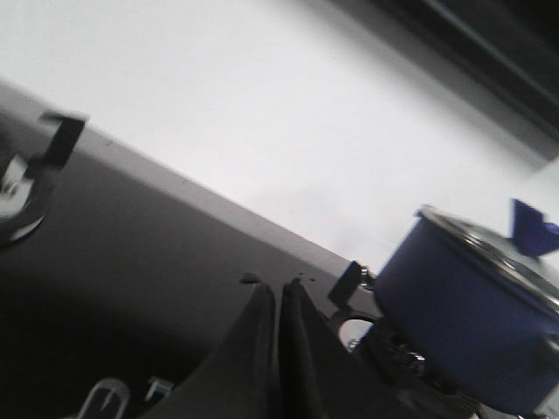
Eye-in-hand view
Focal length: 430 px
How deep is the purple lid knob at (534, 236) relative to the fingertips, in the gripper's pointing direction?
The purple lid knob at (534, 236): 7.9 inches.
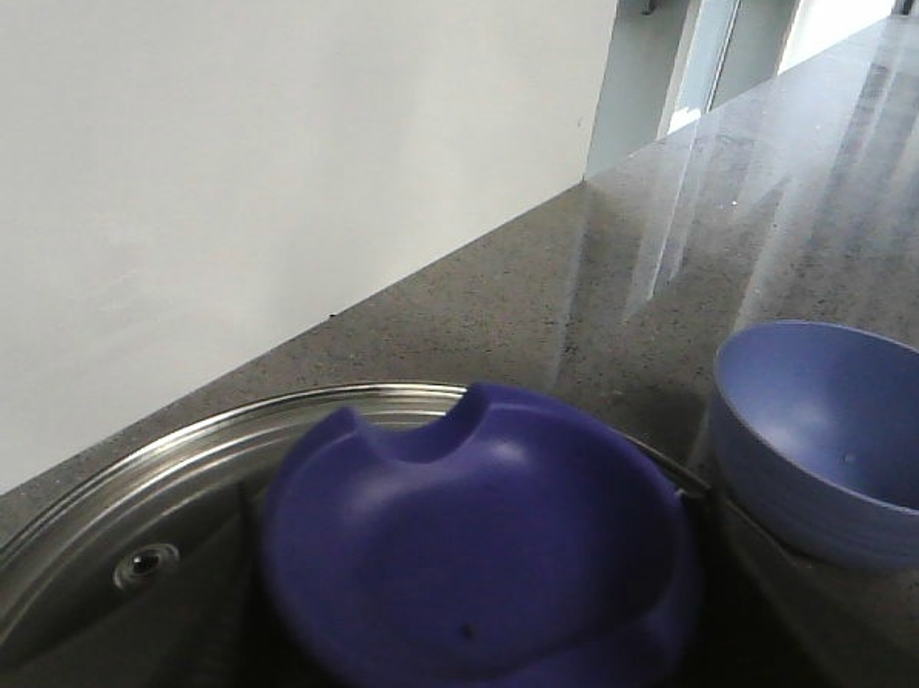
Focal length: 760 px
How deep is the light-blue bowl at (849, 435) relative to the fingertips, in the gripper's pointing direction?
The light-blue bowl at (849, 435): 10.4 inches.
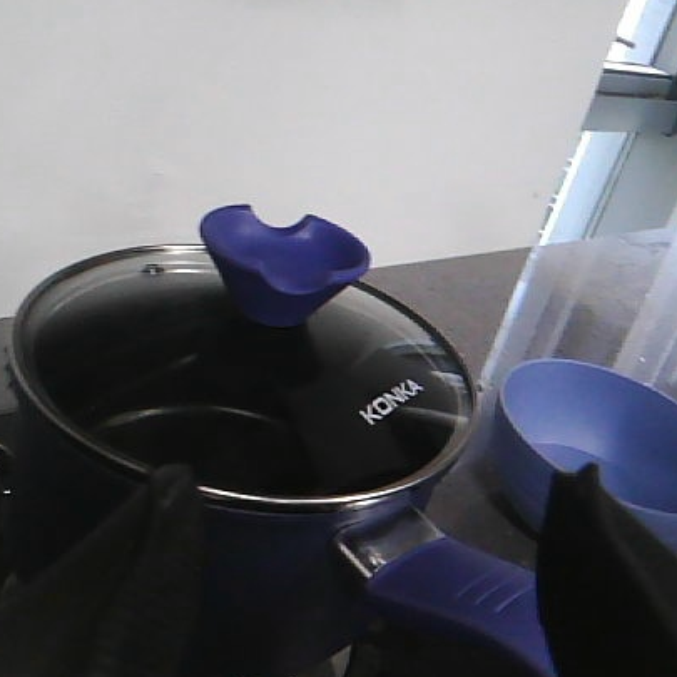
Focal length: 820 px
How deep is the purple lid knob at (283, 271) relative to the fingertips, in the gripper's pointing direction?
The purple lid knob at (283, 271): 6.7 inches.
